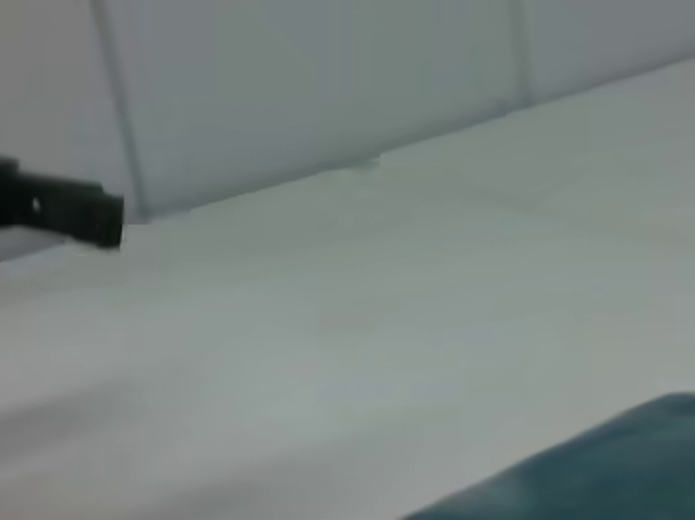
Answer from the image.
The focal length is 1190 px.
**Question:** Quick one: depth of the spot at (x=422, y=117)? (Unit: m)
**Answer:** Looks like 1.028 m.

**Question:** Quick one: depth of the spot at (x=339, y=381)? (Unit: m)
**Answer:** Looks like 0.593 m.

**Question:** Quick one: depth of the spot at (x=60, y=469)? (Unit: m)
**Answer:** Looks like 0.547 m.

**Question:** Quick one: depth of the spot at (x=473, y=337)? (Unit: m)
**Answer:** Looks like 0.620 m.

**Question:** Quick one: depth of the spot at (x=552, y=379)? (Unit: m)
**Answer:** Looks like 0.561 m.

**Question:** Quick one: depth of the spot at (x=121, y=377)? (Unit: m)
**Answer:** Looks like 0.641 m.

